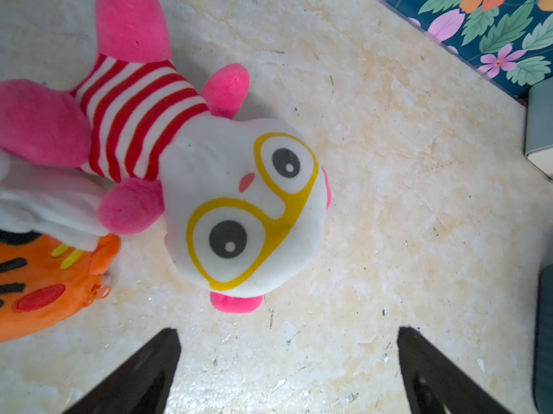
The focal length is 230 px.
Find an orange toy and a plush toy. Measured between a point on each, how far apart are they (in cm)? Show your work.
Orange toy: at (37, 279), depth: about 12.0 cm
Plush toy: at (235, 181), depth: about 13.0 cm
Offset across the image: about 11.2 cm
Depth offset = 13.0 - 12.0 = 1.0 cm
Distance = sqrt(offset across the image^2 + depth offset^2) = sqrt(11.2^2 + 1.0^2) = 11.2 cm
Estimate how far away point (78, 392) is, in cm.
15.9
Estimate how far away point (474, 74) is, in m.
0.369
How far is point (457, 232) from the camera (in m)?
0.313
